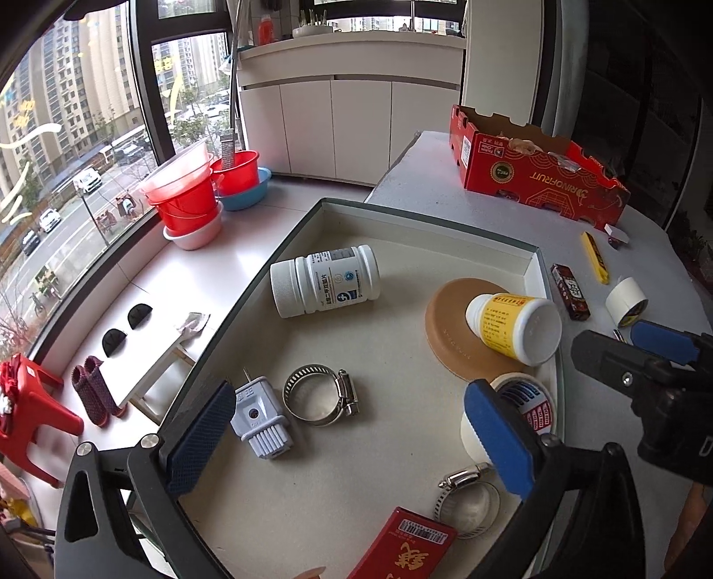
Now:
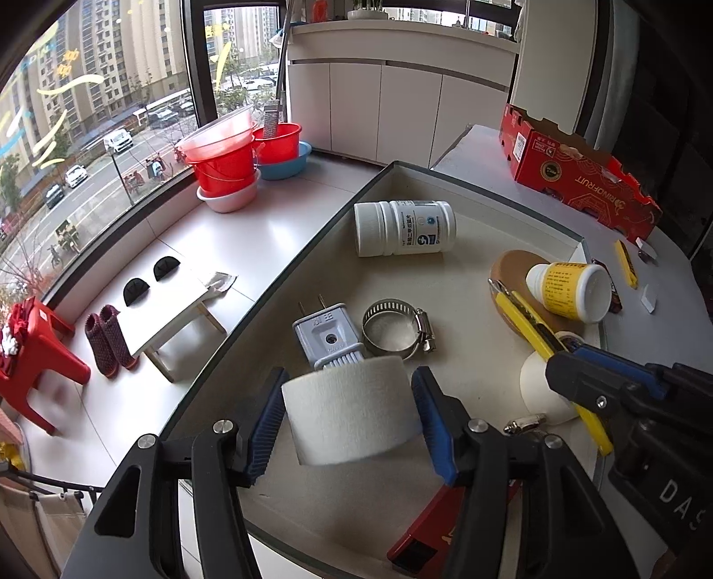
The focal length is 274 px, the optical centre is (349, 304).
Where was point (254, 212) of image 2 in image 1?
[221, 246]
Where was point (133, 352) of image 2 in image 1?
[119, 402]
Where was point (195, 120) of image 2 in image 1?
[155, 158]
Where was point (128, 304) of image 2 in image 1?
[108, 355]
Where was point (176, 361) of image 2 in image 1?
[163, 404]
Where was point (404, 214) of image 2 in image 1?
[319, 274]
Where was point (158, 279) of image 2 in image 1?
[134, 327]
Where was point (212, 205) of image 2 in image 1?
[179, 243]
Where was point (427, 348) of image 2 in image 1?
[349, 412]
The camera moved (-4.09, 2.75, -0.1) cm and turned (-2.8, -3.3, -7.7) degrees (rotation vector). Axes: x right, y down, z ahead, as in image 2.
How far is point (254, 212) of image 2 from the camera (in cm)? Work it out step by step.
Match in image 1: (221, 246)
Lens distortion: too large to triangulate
Depth by eye ≈ 113.9 cm
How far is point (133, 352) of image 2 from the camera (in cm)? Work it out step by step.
Match in image 1: (119, 402)
Lens distortion: too large to triangulate
Depth by eye ≈ 51.4 cm
